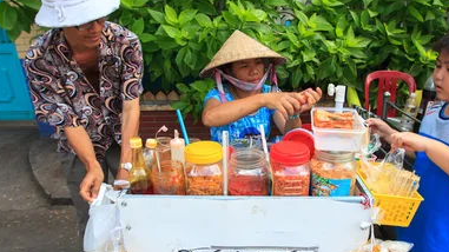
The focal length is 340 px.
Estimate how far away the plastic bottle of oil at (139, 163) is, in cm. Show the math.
Endpoints: (137, 137), (141, 194)
Physical size ≈ 21.8 cm
Size in the image = sqrt((141 - 137)^2 + (194 - 137)^2) = 57 px
Depth = focal length * physical size / size in the image = 340 * 21.8 / 57 = 130.0 cm
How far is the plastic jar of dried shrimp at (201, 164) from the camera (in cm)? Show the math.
Endpoints: (203, 140), (203, 195)
Physical size ≈ 19.8 cm
Size in the image = 195 - 140 = 55 px
Depth = focal length * physical size / size in the image = 340 * 19.8 / 55 = 122.4 cm
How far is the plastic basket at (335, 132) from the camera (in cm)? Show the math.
Endpoints: (311, 129), (366, 129)
Physical size ≈ 19.4 cm
Size in the image = 366 - 311 = 55 px
Depth = focal length * physical size / size in the image = 340 * 19.4 / 55 = 119.9 cm
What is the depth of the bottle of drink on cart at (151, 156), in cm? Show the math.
Endpoints: (150, 138), (150, 171)
Physical size ≈ 13.4 cm
Size in the image = 171 - 138 = 33 px
Depth = focal length * physical size / size in the image = 340 * 13.4 / 33 = 138.1 cm
